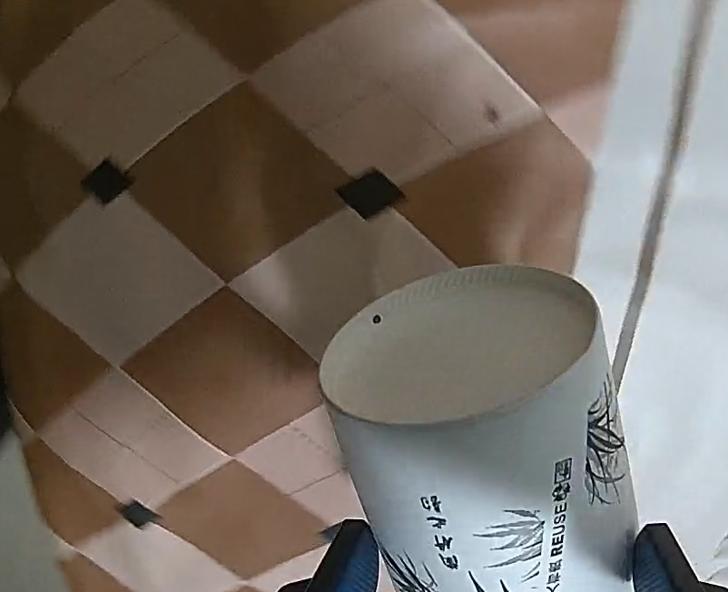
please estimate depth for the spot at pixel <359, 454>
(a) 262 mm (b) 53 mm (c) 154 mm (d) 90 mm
d
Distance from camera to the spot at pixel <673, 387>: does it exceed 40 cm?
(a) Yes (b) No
b
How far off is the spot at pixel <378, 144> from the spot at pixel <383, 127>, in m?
0.005 m
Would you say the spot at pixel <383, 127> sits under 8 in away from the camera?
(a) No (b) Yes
b
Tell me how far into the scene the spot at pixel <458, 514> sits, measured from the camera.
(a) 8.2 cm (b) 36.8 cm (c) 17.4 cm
a
